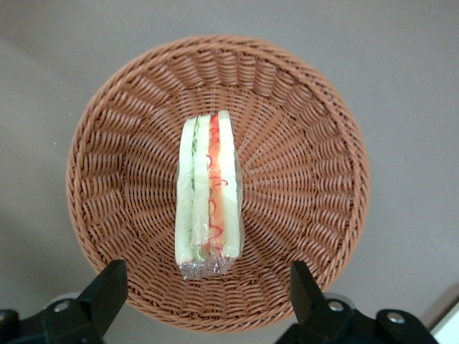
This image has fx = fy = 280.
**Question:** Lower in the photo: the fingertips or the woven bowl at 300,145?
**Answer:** the fingertips

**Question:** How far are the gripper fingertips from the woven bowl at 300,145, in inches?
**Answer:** approx. 7.3 inches

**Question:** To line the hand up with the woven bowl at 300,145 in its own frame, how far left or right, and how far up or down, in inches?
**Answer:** 3.5 inches right and 2.4 inches up

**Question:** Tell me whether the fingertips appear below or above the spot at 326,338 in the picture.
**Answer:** above

